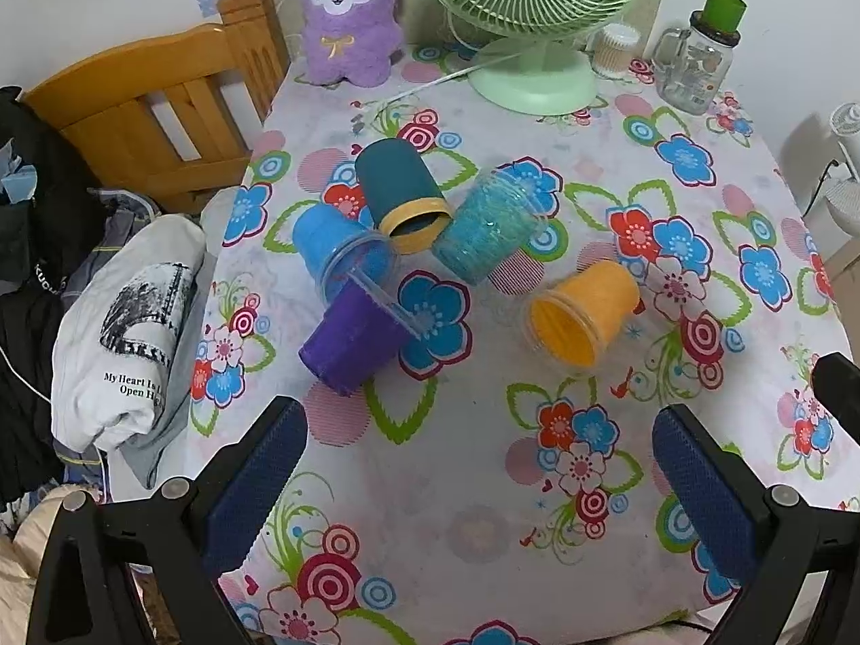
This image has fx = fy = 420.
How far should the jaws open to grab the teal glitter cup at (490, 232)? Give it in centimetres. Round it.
Roughly 6 cm.
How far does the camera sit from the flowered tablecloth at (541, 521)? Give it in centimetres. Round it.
The depth is 28 cm.
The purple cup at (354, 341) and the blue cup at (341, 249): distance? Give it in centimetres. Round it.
It comes to 7 cm.
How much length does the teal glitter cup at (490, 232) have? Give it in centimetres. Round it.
I'd put the teal glitter cup at (490, 232) at 9 cm.
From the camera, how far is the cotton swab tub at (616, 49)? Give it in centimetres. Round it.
It's about 49 cm away.
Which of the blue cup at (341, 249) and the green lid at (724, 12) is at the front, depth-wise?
The nearer one is the blue cup.
